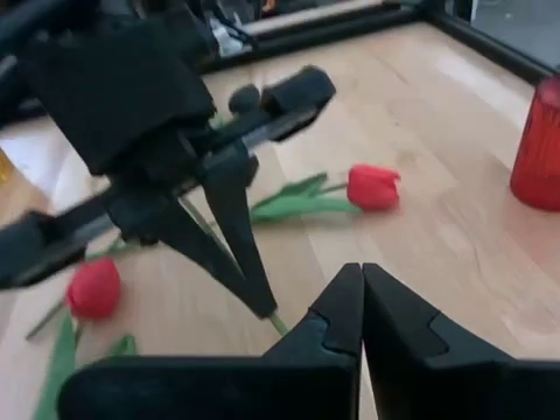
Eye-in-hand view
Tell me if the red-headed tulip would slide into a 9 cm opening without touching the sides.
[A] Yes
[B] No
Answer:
[A] Yes
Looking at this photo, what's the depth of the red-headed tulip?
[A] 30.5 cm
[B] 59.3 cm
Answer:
[A] 30.5 cm
